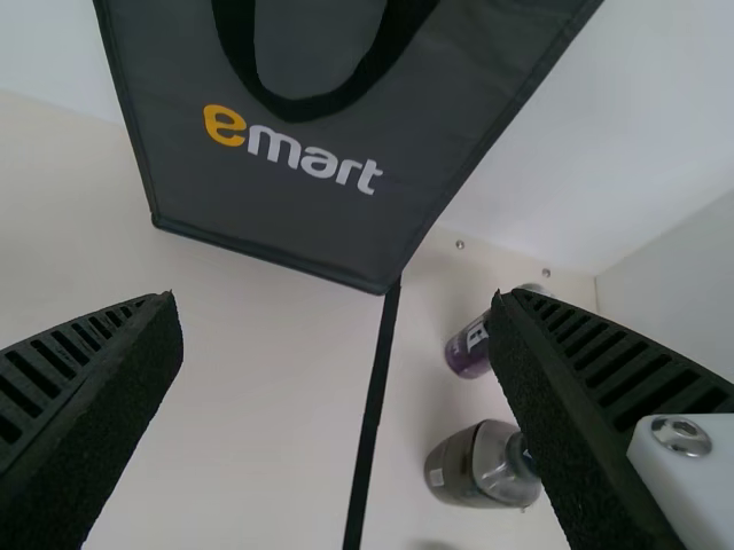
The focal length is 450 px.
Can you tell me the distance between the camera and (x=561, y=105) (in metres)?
0.459

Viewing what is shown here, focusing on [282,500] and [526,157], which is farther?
[526,157]

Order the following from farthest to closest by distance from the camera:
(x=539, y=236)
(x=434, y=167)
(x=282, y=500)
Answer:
(x=539, y=236), (x=282, y=500), (x=434, y=167)

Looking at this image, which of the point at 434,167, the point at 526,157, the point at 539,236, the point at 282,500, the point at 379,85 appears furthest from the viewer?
the point at 539,236

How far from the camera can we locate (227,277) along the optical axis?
0.522m

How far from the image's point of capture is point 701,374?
0.245 feet

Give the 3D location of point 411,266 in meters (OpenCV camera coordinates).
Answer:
(0.057, -0.011, 0.601)

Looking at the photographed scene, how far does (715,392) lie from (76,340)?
11.5 cm

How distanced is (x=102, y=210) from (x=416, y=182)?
37.4 cm

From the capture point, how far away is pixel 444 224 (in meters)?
0.642

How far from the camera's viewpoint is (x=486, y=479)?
1.206 ft

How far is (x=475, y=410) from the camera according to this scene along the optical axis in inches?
20.85

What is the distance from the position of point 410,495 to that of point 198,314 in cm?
29.5

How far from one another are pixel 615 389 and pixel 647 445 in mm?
16

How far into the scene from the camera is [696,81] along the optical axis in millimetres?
415

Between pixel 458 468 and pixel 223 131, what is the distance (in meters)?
0.356

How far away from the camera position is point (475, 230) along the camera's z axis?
64.4 cm

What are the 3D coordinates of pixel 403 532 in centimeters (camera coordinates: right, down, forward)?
(3.5, 25.8, 44.6)

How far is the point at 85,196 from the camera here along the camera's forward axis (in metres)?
0.520

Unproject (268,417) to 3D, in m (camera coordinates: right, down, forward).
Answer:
(-0.102, 0.147, 0.462)

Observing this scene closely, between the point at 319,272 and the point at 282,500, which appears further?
the point at 319,272

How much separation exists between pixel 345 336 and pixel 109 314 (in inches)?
17.13

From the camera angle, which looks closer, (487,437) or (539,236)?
(487,437)
